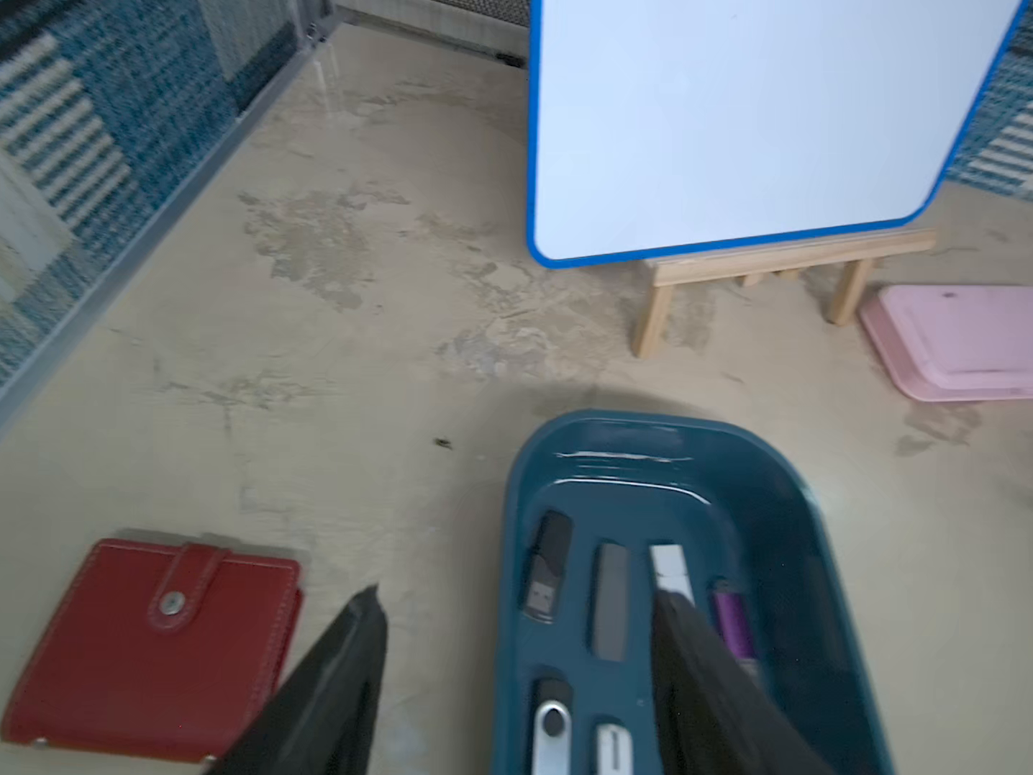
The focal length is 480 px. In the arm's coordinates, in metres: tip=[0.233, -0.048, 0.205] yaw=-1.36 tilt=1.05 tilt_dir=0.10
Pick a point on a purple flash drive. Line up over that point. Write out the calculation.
Purple flash drive: pixel (734, 616)
Going straight down, the gripper lands at: (461, 654)
Offset right in the picture ≈ 0.152 m
Offset up in the picture ≈ 0.017 m
Picture right, in the arm's axes = (cos(yaw), sin(yaw)) = (cos(-1.36), sin(-1.36)) = (0.209, -0.978)
Picture up, in the arm's axes = (-sin(yaw), cos(yaw)) = (0.978, 0.209)
Move = offset right · picture right + offset up · picture up = 0.152 · (0.209, -0.978) + 0.017 · (0.978, 0.209) = (0.048, -0.145) m
Goal = tip + move = (0.233, -0.048) + (0.048, -0.145) = (0.281, -0.193) m
Length of the move = √(0.048² + (-0.145)²) = 0.153 m
Already lined up (within 0.02 m)? 0.153 ≥ 0.02, so no
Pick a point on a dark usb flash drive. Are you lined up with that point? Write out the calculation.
Dark usb flash drive: pixel (556, 526)
Going straight down, the gripper lands at: (461, 654)
Offset right in the picture ≈ 0.051 m
Offset up in the picture ≈ 0.061 m
Picture right, in the arm's axes = (cos(yaw), sin(yaw)) = (cos(-1.36), sin(-1.36)) = (0.209, -0.978)
Picture up, in the arm's axes = (-sin(yaw), cos(yaw)) = (0.978, 0.209)
Move = offset right · picture right + offset up · picture up = 0.051 · (0.209, -0.978) + 0.061 · (0.978, 0.209) = (0.070, -0.037) m
Goal = tip + move = (0.233, -0.048) + (0.070, -0.037) = (0.303, -0.085) m
Length of the move = √(0.070² + (-0.037)²) = 0.079 m
Lined up (within 0.02 m)? 0.079 ≥ 0.02, so no
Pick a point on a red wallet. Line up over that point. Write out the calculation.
Red wallet: pixel (153, 670)
Going straight down, the gripper lands at: (461, 654)
Offset right in the picture ≈ -0.139 m
Offset up in the picture ≈ -0.006 m
Picture right, in the arm's axes = (cos(yaw), sin(yaw)) = (cos(-1.36), sin(-1.36)) = (0.209, -0.978)
Picture up, in the arm's axes = (-sin(yaw), cos(yaw)) = (0.978, 0.209)
Move = offset right · picture right + offset up · picture up = -0.139 · (0.209, -0.978) + (-0.006) · (0.978, 0.209) = (-0.035, 0.135) m
Goal = tip + move = (0.233, -0.048) + (-0.035, 0.135) = (0.198, 0.087) m
Length of the move = √((-0.035)² + 0.135²) = 0.139 m
Already lined up (within 0.02 m)? 0.139 ≥ 0.02, so no
